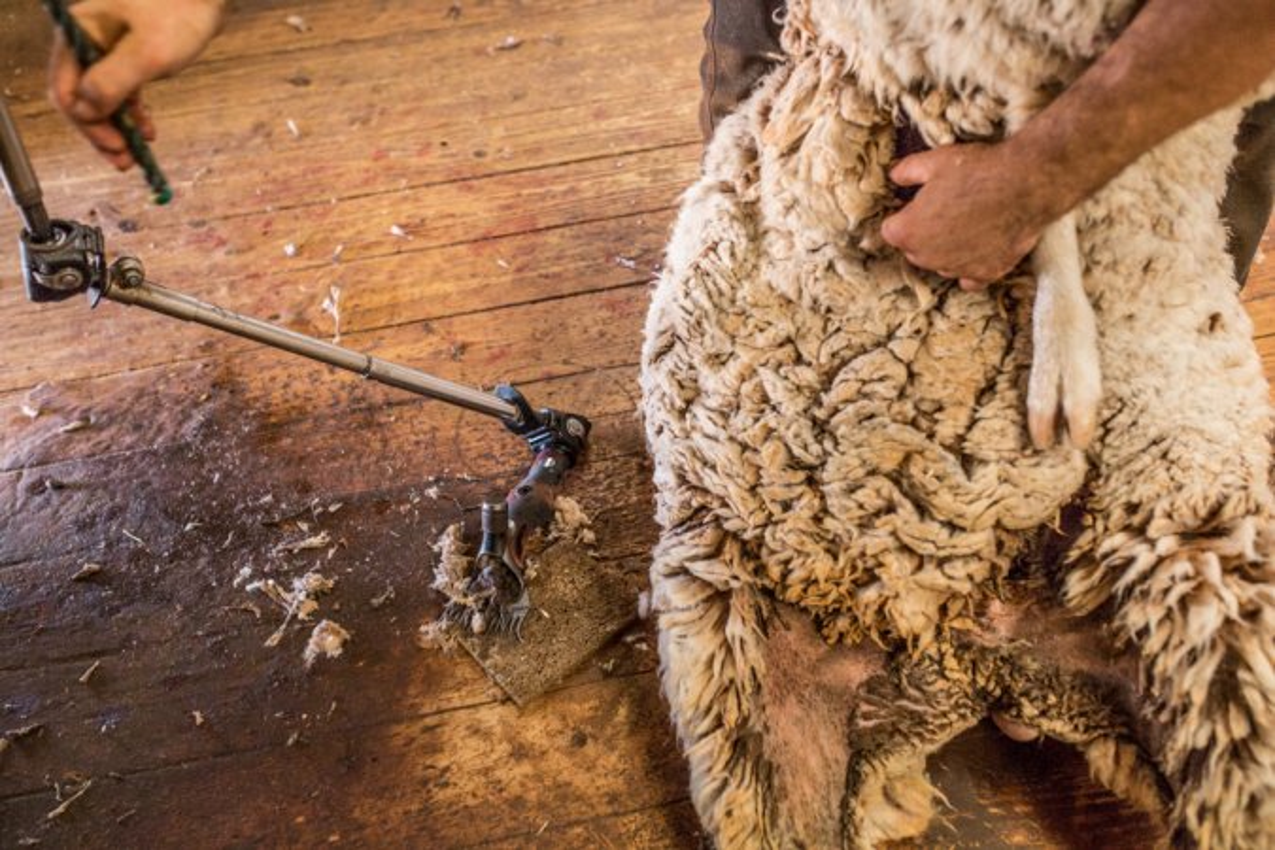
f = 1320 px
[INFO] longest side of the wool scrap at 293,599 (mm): 81
